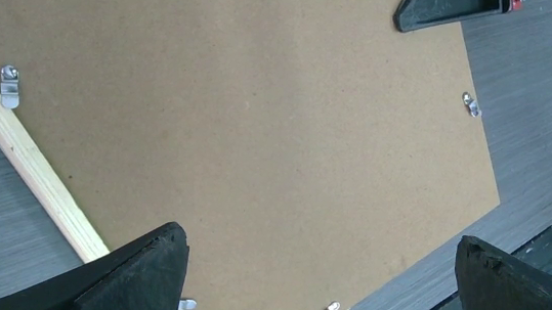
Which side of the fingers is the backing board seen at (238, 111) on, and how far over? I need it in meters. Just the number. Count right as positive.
-0.068
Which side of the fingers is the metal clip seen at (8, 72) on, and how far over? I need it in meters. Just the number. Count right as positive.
-0.179
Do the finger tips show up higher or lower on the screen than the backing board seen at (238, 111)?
lower
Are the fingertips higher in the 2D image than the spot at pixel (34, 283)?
yes
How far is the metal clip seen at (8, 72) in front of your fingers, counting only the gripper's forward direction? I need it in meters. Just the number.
0.127
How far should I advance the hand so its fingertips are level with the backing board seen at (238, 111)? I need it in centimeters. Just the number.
17.7
